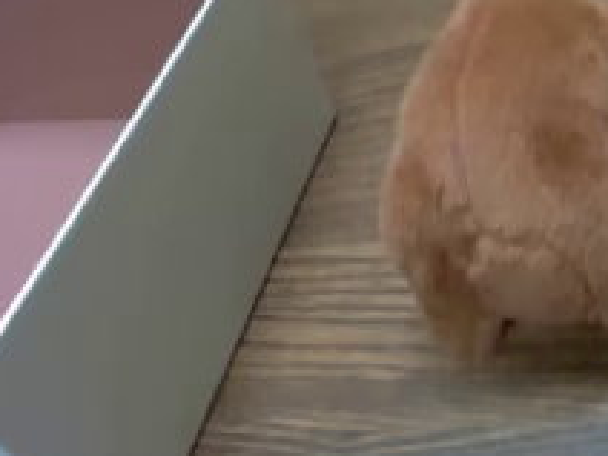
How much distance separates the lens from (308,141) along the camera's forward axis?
0.37 m

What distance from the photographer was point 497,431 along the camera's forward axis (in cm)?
26.9

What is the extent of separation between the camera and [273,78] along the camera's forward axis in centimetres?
33.8

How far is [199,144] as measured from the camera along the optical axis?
0.29 m

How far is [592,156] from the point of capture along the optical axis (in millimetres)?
231

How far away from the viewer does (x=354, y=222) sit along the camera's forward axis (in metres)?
0.34

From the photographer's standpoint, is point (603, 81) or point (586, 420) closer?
point (603, 81)

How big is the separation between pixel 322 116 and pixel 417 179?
0.14m

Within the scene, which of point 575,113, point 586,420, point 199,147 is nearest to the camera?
point 575,113

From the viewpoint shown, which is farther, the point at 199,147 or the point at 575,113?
the point at 199,147

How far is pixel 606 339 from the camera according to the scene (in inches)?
10.80

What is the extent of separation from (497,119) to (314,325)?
113mm

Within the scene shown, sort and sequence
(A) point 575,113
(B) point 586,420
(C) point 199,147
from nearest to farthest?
(A) point 575,113
(B) point 586,420
(C) point 199,147

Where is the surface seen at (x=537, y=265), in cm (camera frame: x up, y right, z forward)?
(-0.9, 6.0, 23.4)

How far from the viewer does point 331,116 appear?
38.4 centimetres

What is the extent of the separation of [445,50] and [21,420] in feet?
0.47

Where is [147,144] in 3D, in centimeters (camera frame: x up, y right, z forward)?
(2.4, -4.3, 26.9)

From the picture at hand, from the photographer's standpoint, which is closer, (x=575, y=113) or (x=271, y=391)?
(x=575, y=113)

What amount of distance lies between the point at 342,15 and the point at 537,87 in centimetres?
21.8

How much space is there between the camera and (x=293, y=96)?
0.35 metres

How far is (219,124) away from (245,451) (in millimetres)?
103

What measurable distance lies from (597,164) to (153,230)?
0.413 feet

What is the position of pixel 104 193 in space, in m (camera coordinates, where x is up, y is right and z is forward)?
(0.010, -0.052, 0.252)
